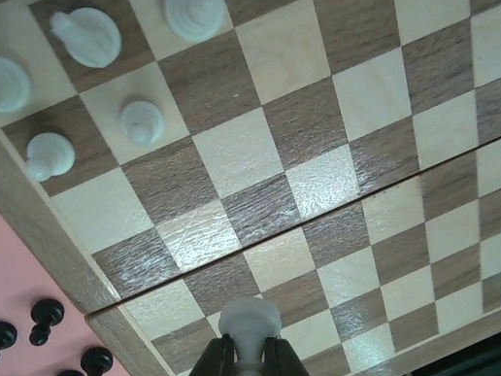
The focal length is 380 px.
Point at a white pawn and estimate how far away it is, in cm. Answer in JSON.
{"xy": [50, 150], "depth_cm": 13.5}
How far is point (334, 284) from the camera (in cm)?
20.2
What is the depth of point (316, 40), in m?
0.144
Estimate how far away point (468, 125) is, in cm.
17.4
